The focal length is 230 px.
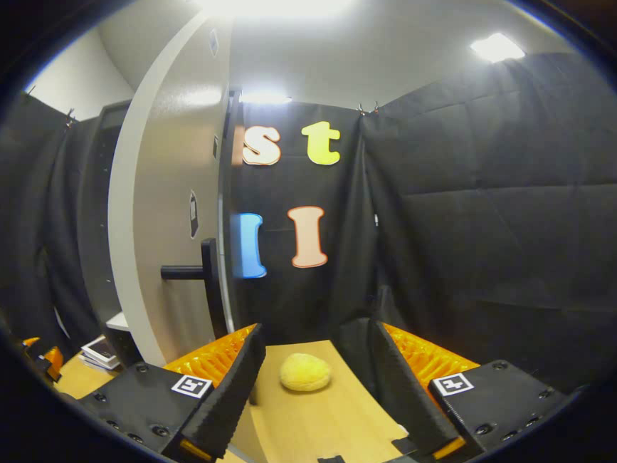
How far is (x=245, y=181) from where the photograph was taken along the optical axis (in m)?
0.935

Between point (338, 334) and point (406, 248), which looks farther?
point (338, 334)

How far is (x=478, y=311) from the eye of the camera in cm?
51.9

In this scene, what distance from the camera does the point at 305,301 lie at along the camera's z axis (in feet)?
3.215

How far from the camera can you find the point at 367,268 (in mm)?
1003

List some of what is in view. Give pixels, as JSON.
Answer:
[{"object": "door", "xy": [174, 205]}, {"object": "table", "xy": [317, 419]}]

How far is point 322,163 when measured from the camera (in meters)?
1.031

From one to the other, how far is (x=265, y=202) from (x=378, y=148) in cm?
58.5

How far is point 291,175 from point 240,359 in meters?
0.963

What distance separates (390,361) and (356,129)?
122.0 centimetres

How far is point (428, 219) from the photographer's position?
2.372ft

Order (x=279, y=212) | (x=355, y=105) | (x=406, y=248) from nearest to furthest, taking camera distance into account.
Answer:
(x=406, y=248)
(x=279, y=212)
(x=355, y=105)

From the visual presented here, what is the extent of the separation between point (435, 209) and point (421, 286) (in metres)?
0.326

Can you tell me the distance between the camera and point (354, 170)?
3.491ft

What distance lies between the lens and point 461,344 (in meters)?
0.548

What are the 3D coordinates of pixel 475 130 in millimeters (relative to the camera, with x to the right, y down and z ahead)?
(541, -376, 530)

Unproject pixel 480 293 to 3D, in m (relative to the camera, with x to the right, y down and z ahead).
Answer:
(0.516, 0.214, 0.523)

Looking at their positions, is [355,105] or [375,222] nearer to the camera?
[375,222]
